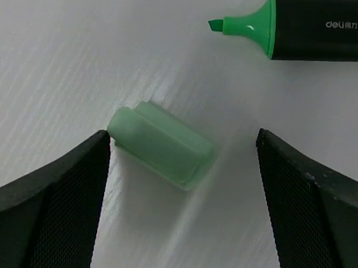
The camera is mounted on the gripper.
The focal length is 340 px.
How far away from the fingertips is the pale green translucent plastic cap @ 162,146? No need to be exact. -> approx. 1 cm
